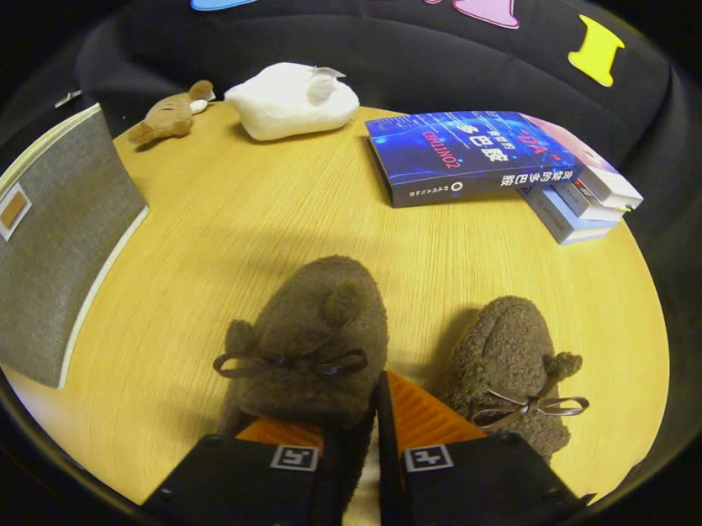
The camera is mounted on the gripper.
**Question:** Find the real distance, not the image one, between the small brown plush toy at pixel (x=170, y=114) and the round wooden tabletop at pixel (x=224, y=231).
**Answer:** roughly 35.5 centimeters

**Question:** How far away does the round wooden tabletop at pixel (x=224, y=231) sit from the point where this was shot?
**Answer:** Its depth is about 26.2 centimeters.

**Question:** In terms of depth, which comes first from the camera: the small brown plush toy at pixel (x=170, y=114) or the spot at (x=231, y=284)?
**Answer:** The spot at (x=231, y=284) sits closer.

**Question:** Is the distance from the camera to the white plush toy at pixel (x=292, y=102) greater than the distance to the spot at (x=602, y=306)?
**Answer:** Yes

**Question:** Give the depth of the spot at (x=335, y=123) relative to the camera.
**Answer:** Roughly 35.7 centimeters.

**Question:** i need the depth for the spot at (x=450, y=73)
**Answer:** The spot at (x=450, y=73) sits about 42.1 centimeters away.

